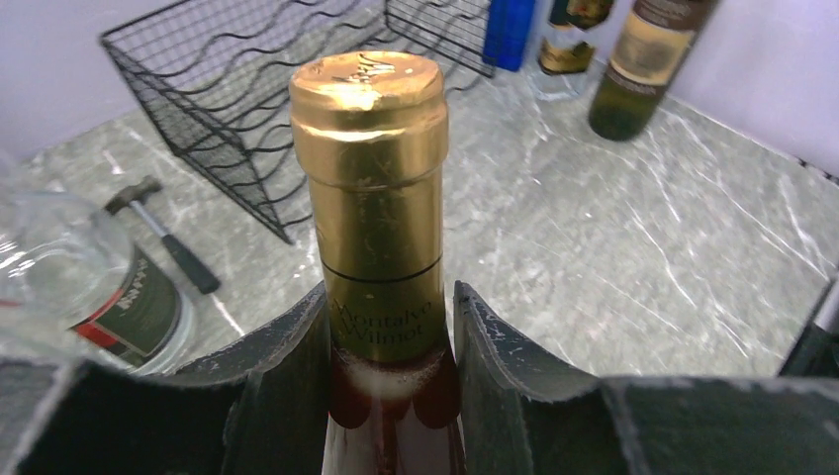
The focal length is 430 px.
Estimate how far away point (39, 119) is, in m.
0.481
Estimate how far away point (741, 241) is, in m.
0.443
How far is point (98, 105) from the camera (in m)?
0.512
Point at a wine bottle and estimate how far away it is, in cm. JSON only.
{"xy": [662, 25], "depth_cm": 40.4}
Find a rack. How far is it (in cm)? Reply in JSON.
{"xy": [208, 54], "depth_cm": 57.1}
